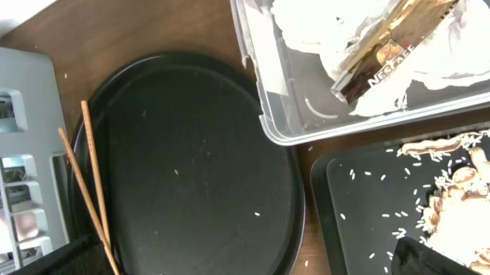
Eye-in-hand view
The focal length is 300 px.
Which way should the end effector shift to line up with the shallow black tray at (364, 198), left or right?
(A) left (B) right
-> B
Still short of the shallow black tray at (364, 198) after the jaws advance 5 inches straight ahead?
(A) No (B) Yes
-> B
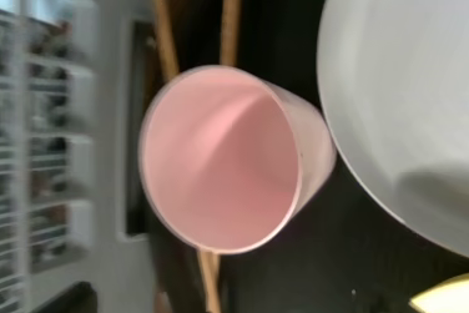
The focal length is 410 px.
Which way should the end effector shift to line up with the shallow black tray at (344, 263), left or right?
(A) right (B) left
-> A
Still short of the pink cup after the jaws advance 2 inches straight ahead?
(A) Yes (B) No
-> A
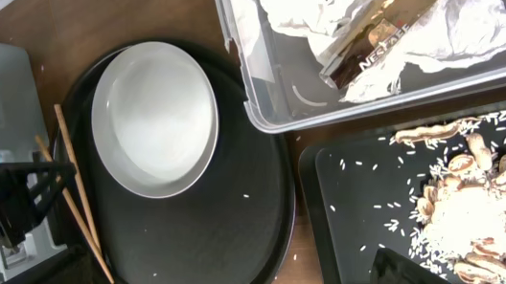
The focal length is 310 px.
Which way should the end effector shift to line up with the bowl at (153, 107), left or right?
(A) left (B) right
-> A
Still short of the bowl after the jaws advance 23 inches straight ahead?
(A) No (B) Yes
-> A
